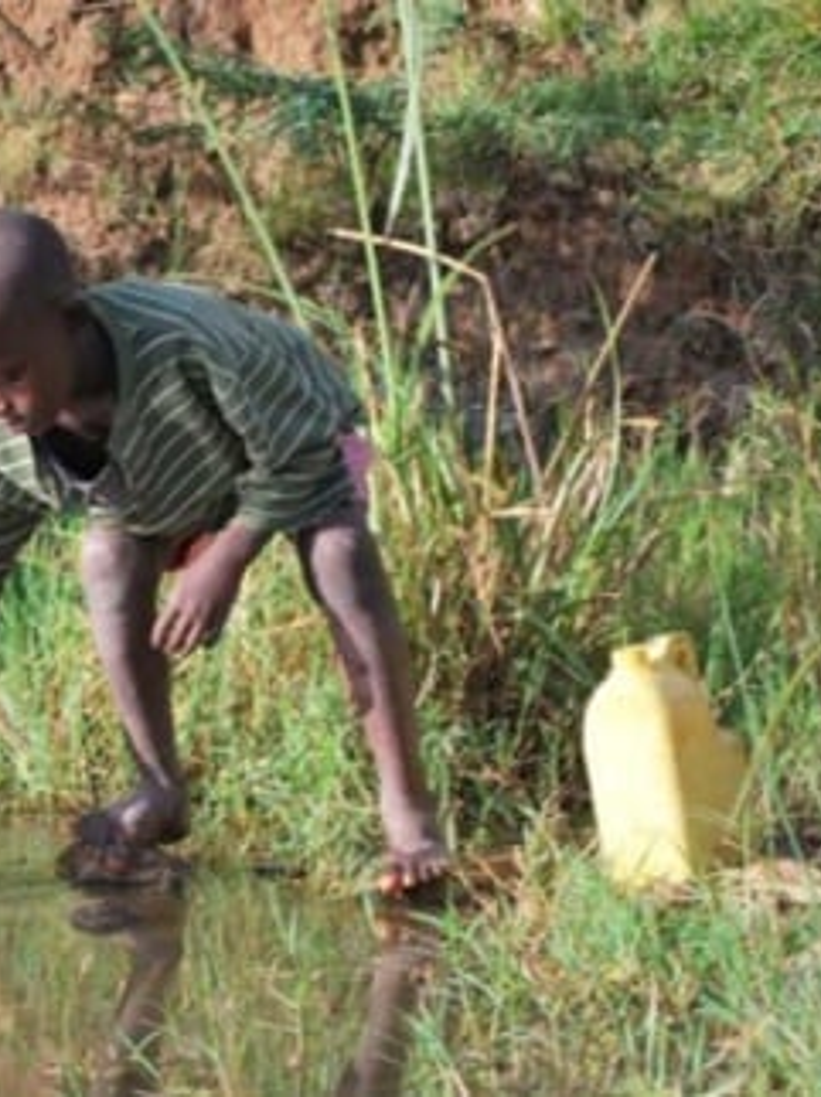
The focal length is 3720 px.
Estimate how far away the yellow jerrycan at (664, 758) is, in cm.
530.5
